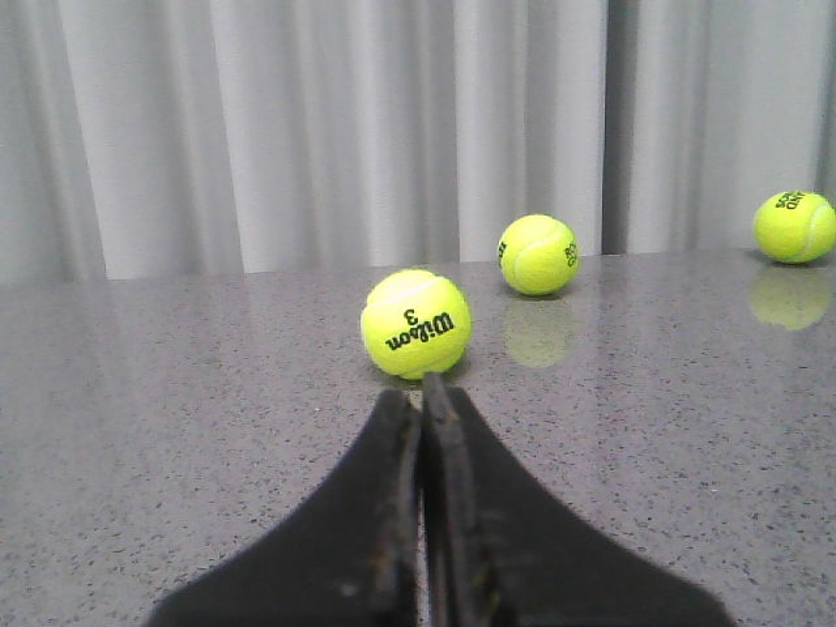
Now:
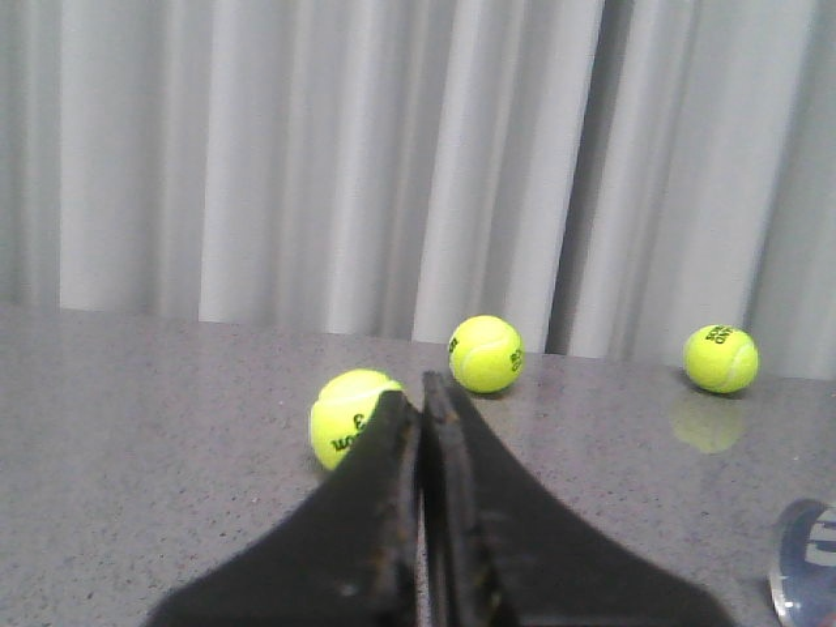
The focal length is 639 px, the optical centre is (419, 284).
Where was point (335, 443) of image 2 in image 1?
[389, 342]
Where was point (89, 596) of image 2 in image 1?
[158, 508]
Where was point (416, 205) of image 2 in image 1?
[443, 119]
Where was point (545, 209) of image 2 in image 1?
[581, 99]
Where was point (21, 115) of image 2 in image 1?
[37, 92]
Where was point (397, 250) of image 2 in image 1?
[431, 170]
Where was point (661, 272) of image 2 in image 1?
[717, 150]
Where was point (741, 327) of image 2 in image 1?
[813, 188]
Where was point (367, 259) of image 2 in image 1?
[402, 184]
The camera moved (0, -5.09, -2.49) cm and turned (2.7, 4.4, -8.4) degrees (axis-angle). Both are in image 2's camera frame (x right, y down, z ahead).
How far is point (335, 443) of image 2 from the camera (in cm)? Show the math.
Match in image 1: (389, 342)
Lens distortion: small
Corrected for the turn = (389, 342) rotated by (-2.7, -4.4, 8.4) degrees = (329, 364)
Disparity in y = 364 - 443 = -79 px
Pixels from centre = 364 - 284 = 80 px
Depth = (focal length * move down - pixels from centre * move ahead) / disparity = (639 * (-5.09) - 80 * (-2.49)) / (-79) = (-3252.51 - (-199.2)) / (-79) = -3053.31 / (-79) = 38.6 cm
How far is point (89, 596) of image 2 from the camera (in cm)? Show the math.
Match in image 1: (158, 508)
Lens distortion: small
Corrected for the turn = (158, 508) rotated by (-2.7, -4.4, 8.4) degrees = (59, 505)
Disparity in y = 505 - 596 = -91 px
Pixels from centre = 505 - 284 = 221 px
Depth = (focal length * move down - pixels from centre * move ahead) / disparity = (639 * (-5.09) - 221 * (-2.49)) / (-91) = (-3252.51 - (-550.29)) / (-91) = -2702.22 / (-91) = 29.7 cm
